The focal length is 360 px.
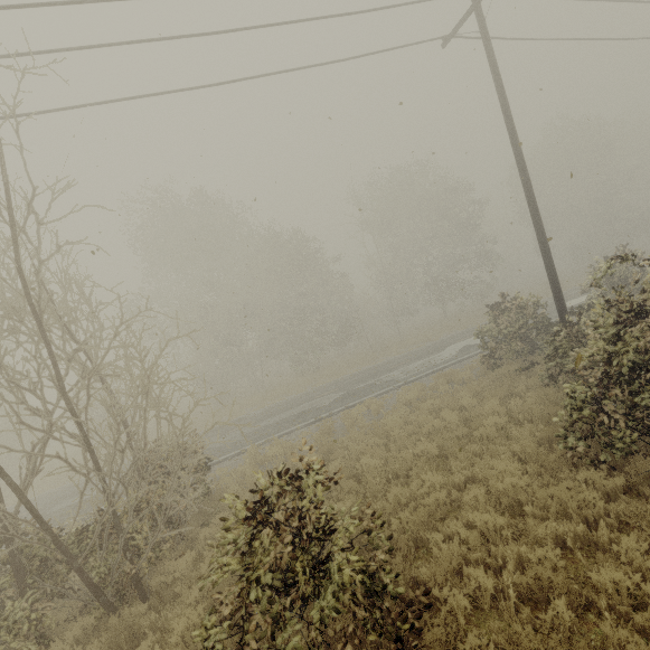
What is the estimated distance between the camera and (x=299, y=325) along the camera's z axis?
2837 cm

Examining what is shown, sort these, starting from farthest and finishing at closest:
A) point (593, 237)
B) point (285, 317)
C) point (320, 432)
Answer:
1. point (593, 237)
2. point (285, 317)
3. point (320, 432)

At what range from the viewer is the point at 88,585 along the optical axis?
22.7ft

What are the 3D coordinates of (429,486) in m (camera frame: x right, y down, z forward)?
(2.36, 3.65, 8.06)

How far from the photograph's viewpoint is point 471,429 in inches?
413

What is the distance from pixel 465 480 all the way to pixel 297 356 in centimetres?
2162

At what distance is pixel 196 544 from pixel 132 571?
188 centimetres

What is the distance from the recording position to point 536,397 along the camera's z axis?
10.3 meters

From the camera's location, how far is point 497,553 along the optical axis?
5.69 metres

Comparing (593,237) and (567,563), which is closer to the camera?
(567,563)

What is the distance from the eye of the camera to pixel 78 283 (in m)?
10.2

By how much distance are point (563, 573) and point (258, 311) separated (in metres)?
28.2

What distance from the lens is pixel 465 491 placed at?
7.63m

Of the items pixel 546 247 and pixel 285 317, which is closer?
pixel 546 247

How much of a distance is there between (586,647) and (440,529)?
9.50 ft

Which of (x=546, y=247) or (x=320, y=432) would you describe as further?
(x=320, y=432)

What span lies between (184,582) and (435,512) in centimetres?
548

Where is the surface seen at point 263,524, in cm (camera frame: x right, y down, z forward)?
(-75, 244, 435)

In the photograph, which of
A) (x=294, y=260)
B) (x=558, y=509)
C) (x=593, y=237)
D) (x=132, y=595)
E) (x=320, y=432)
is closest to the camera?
(x=558, y=509)
